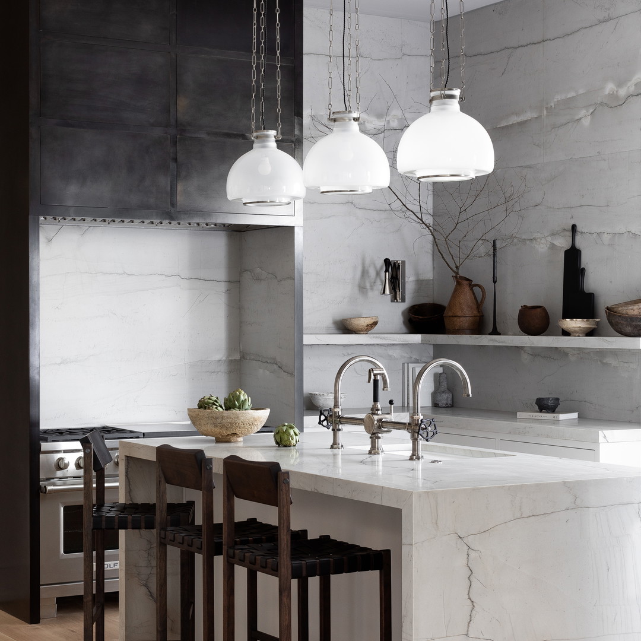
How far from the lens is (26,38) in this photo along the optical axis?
14.8 feet

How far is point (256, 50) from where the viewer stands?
5012 millimetres

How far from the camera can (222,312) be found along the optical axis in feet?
18.2

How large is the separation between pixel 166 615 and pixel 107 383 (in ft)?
6.18

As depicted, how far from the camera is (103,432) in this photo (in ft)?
15.9

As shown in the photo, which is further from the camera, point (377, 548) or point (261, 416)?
point (261, 416)

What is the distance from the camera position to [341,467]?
3.13m

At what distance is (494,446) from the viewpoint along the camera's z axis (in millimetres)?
5188

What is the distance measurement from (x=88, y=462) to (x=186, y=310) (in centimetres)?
203

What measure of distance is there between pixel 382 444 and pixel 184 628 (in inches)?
38.8

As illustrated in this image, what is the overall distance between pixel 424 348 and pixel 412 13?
6.95 feet

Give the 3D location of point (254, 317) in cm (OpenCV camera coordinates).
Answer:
(-37, -1, 545)

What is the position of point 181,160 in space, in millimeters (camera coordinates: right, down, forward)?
(-684, -790, 4801)

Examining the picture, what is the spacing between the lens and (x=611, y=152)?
507 centimetres

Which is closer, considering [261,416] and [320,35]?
[261,416]

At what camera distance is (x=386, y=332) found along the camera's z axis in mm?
6152

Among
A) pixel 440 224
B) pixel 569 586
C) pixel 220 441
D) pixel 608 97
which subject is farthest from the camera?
pixel 440 224

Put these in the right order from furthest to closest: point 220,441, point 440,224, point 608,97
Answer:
point 440,224, point 608,97, point 220,441

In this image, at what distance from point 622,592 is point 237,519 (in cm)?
160

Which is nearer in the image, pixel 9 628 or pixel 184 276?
pixel 9 628

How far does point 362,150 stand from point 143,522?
151 centimetres

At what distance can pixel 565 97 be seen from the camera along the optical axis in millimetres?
5363

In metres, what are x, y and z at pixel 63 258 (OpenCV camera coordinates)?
(-1.35, -0.33, 5.11)
